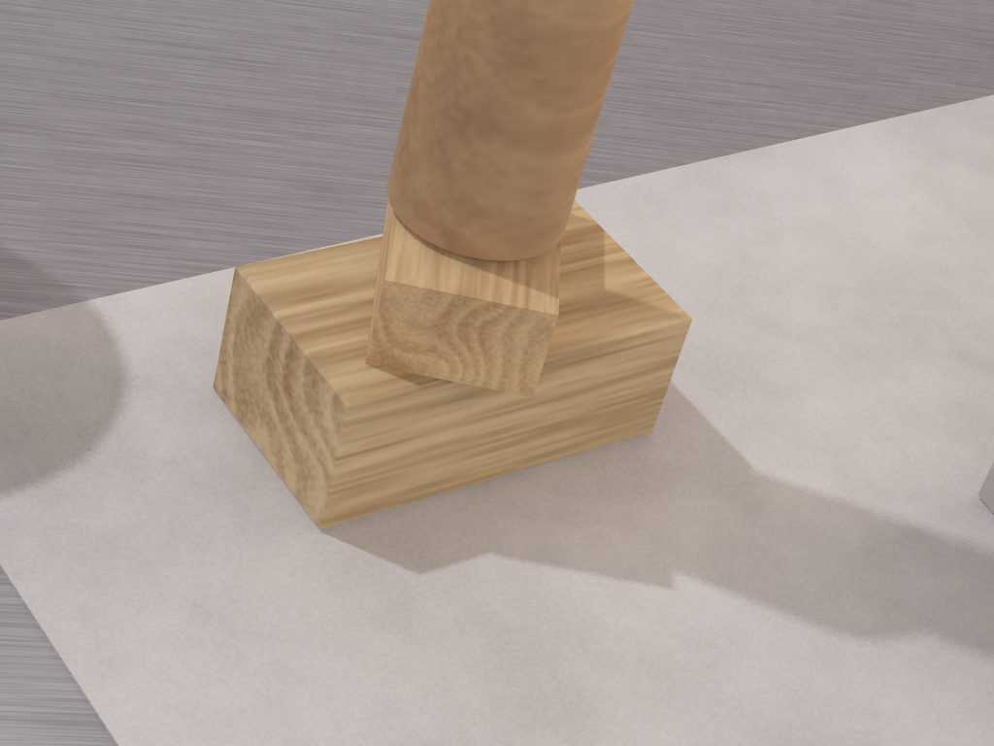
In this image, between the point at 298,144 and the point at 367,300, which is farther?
the point at 298,144

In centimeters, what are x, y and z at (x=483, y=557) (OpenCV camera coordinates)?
(-0.3, 3.6, 42.3)

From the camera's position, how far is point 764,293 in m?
0.516

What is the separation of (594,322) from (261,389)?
0.225 ft

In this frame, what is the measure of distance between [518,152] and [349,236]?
0.371 feet

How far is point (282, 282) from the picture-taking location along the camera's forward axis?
1.387 ft

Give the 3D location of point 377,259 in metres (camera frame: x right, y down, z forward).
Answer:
(-0.024, -0.023, 0.435)

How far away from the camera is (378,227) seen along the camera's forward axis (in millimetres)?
502

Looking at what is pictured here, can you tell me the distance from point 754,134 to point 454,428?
185 mm

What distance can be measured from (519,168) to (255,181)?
12.8 centimetres

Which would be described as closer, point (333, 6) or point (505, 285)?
point (505, 285)

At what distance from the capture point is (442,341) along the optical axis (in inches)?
15.93

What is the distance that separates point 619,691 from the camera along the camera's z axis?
40.4 cm

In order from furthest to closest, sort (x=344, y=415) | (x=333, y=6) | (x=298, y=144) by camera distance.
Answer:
1. (x=333, y=6)
2. (x=298, y=144)
3. (x=344, y=415)

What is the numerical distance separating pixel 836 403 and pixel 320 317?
134 millimetres

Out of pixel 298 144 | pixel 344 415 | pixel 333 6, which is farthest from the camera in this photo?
pixel 333 6

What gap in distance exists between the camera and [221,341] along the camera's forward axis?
0.436 m

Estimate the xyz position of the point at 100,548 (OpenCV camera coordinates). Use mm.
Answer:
(-74, 33, 402)

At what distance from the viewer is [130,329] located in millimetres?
453

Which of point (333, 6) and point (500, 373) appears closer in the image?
point (500, 373)

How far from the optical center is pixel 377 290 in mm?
418

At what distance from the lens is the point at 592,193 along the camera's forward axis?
532 millimetres

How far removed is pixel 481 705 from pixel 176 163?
0.172 m
